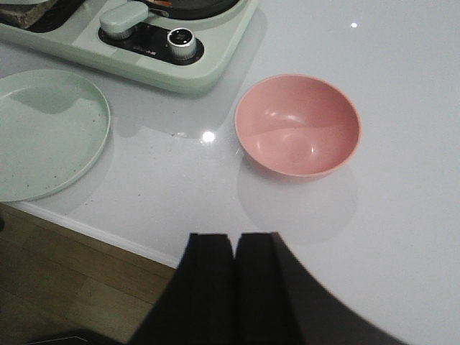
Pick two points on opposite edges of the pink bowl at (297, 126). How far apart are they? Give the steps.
Physical size ≈ 13.2 cm
Edges: (235, 125), (359, 125)
Apparent size = 359 − 235 = 124 px
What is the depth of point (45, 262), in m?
1.14
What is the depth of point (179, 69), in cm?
41.2
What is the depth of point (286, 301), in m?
0.08
